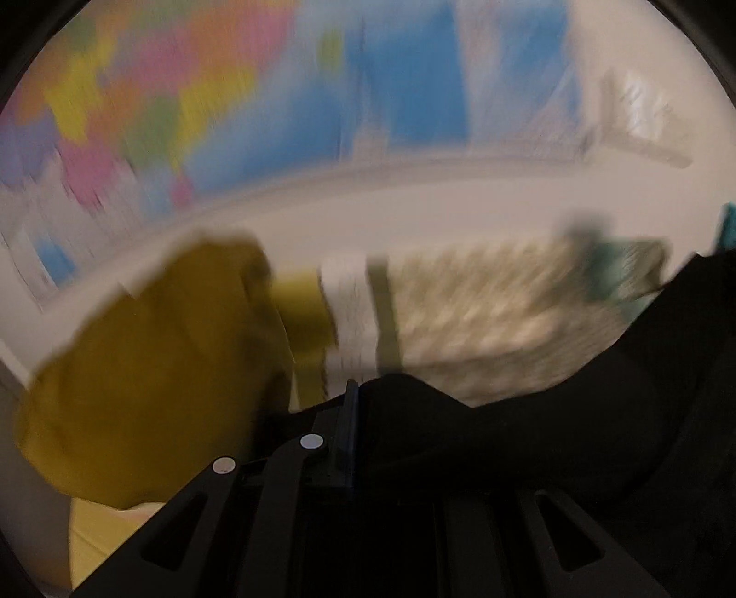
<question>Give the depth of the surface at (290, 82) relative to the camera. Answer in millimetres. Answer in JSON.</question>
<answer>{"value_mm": 158}</answer>
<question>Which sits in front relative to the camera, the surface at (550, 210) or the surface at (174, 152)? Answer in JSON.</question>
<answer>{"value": "surface at (174, 152)"}</answer>
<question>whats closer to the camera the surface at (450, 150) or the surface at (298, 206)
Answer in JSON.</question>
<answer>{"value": "surface at (450, 150)"}</answer>
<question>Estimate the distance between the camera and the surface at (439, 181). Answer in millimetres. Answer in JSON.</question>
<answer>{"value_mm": 234}</answer>
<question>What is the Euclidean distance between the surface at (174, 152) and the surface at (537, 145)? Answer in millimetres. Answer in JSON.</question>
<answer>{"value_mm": 339}</answer>
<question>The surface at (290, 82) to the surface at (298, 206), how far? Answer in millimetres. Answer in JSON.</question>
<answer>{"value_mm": 118}</answer>
